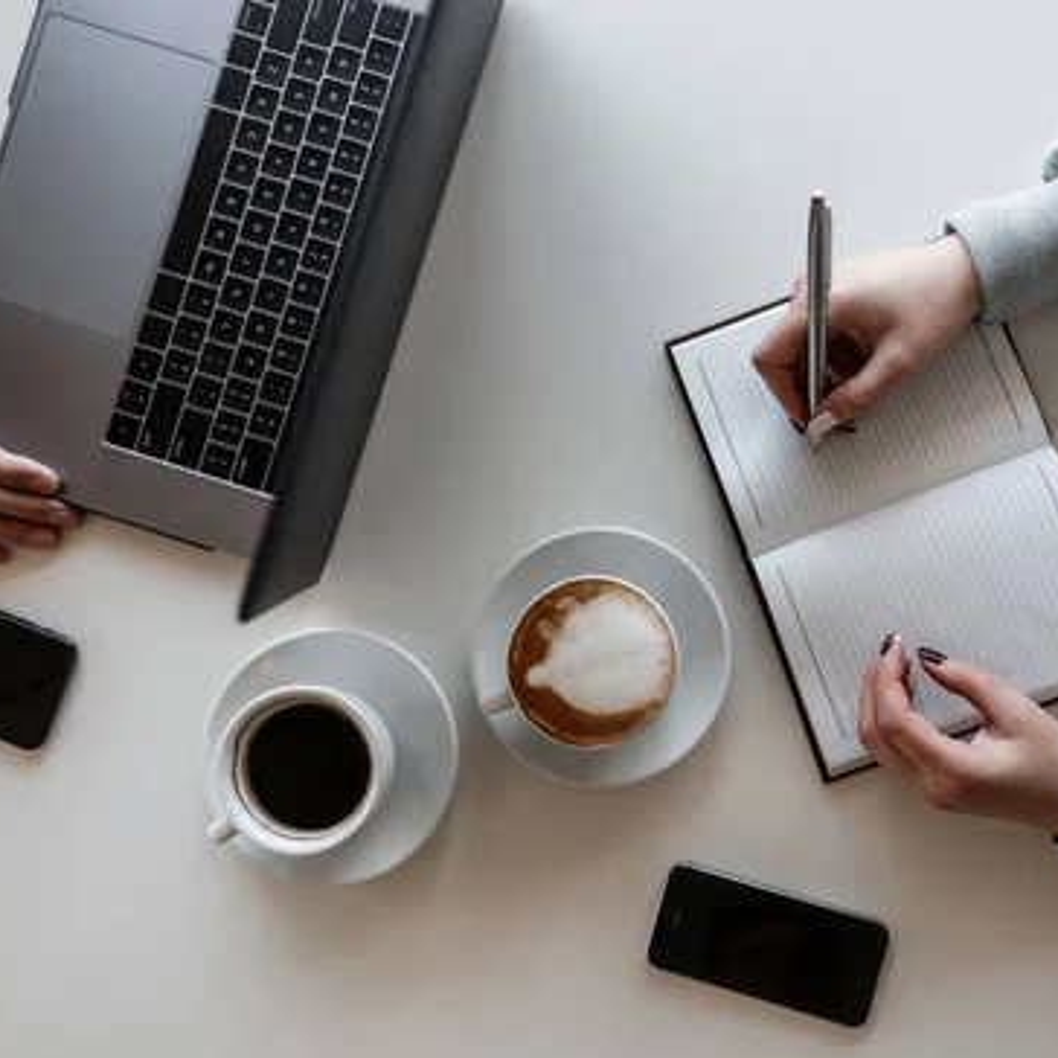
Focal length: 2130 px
Distance of the white saucer located at (678, 611) from camera < 20 in?
Answer: no
distance from camera to the black smartphone located at (768, 946)?
Answer: 46.8 in.
does the open notebook located at (908, 533) exceed 72 in in distance from the camera
Answer: no
Is the gap between the camera and the silver pen located at (818, 306) smaller than 25 in?
Answer: no
I want to know how far the spot at pixel (329, 614) is from the camera.
Answer: Somewhere near 47.2 in.
Estimate how far from the lens the spot at pixel (917, 725) is.
Answer: Around 44.6 in.
Guess how far the spot at pixel (390, 21) is from the lens.
Answer: That's 46.4 in.
